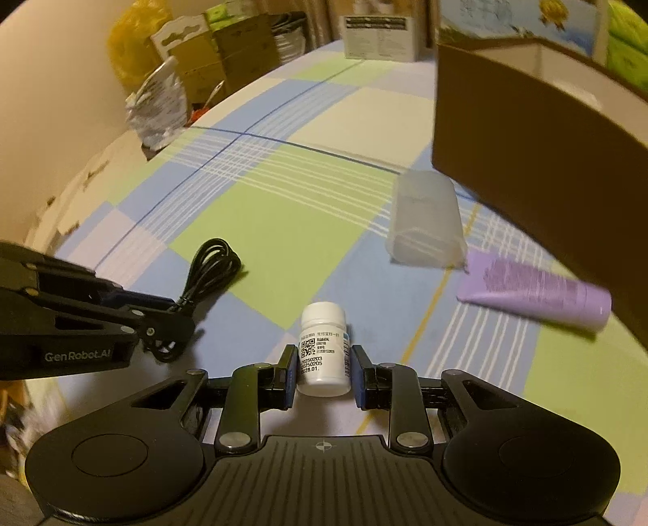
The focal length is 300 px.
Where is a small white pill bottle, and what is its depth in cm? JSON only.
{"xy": [324, 344], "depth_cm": 13.4}
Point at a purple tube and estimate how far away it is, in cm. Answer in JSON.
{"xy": [534, 291], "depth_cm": 15.6}
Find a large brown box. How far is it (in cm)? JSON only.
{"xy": [546, 161], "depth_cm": 14.7}
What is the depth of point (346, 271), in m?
0.207
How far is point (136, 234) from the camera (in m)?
0.270
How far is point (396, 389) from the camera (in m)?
0.082
